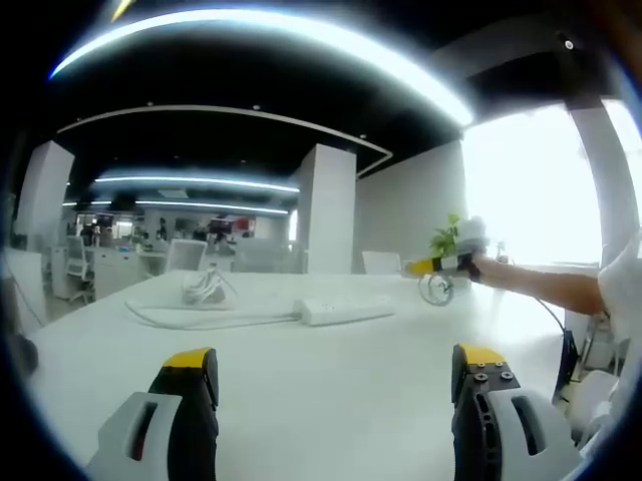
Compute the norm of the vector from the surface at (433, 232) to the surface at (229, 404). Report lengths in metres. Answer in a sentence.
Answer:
Measured point to point, the surface at (433, 232) and the surface at (229, 404) are 3.03 m apart.
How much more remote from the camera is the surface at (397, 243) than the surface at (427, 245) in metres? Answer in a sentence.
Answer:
The camera's distance to the surface at (397, 243) is greater than its distance to the surface at (427, 245) by 0.58 m.
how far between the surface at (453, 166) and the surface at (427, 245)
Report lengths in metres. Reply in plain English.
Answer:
Straight-line distance, the surface at (453, 166) to the surface at (427, 245): 1.18 m.
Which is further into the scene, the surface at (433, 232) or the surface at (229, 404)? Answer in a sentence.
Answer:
Comparing the surface at (229, 404) and the surface at (433, 232), the more distant object is the surface at (433, 232).
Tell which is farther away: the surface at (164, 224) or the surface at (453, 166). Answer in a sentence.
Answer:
Of the pair the surface at (164, 224) and the surface at (453, 166), the one farther out is the surface at (164, 224).
